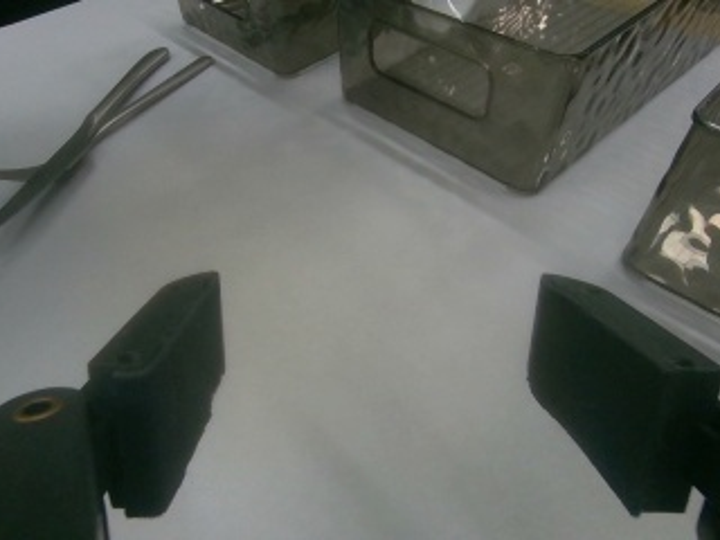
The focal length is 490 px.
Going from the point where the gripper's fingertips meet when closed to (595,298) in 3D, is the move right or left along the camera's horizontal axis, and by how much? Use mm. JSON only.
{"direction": "right", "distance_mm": 39}

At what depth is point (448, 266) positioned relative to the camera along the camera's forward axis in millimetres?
236

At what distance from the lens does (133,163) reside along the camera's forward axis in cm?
29.5

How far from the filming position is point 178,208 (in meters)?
0.268

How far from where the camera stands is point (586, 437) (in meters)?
0.086

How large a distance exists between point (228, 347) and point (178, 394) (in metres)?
0.138

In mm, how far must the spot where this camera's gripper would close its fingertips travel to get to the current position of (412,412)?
92

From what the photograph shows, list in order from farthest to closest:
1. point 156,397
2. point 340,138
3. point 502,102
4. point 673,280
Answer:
point 340,138 > point 502,102 > point 673,280 > point 156,397

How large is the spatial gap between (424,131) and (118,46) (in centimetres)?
28.1

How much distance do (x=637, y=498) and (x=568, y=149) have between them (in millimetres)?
216

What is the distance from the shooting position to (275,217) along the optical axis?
0.854 feet

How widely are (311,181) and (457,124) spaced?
8.5cm

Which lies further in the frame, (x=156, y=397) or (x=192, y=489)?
(x=192, y=489)

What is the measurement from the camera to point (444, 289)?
22.7 cm

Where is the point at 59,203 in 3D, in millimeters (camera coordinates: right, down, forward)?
(-175, -39, 273)

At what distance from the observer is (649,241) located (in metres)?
0.214

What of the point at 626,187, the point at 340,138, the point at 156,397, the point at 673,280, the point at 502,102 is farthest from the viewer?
the point at 340,138

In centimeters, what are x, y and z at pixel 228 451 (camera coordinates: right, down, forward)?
(-5.0, 6.9, 18.2)

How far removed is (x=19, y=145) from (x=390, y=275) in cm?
26.9

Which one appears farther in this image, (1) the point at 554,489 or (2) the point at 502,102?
(2) the point at 502,102

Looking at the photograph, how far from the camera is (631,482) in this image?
7.6cm

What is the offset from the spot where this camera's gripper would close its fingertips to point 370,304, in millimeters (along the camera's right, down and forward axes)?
(2, 7, 110)

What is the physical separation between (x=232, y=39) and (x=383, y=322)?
0.900 feet

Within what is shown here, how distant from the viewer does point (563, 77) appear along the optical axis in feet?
0.695

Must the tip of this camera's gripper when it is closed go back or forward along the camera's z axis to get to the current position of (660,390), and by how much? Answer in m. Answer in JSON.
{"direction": "back", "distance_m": 0.043}

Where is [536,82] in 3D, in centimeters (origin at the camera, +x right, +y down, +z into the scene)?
(7.7, -8.2, 21.7)

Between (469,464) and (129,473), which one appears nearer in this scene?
(129,473)
